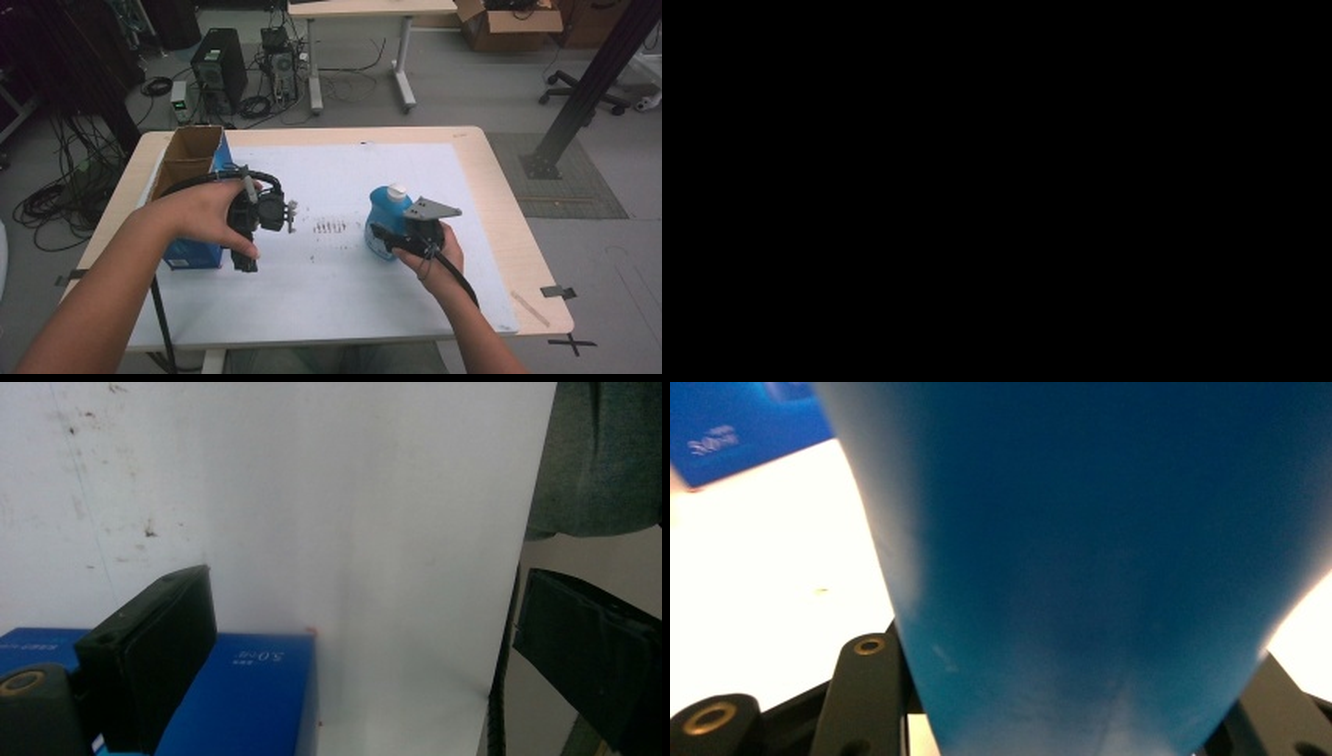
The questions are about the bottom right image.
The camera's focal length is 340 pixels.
[request] Depth of pixel 1297,648 from the viewer?
A: 181mm
B: 87mm
[reply] A: 181mm
[request] What depth would a depth sensor at the camera report for the blue carton located at 731,429?
A: 510mm
B: 290mm
[reply] B: 290mm
[request] Distance of the blue bottle located at 1091,561 from the lens?
A: 20mm
B: 41mm
[reply] B: 41mm
[request] Give the depth of pixel 702,430 relative to the camera.
A: 572mm
B: 277mm
[reply] B: 277mm
[request] Judging by depth only, is pixel 765,675 nearer to the viewer than pixel 1204,700?
A: Yes
B: No
[reply] B: No
[request] At what distance from the camera does pixel 688,529 appear?
A: 254mm
B: 462mm
[reply] A: 254mm
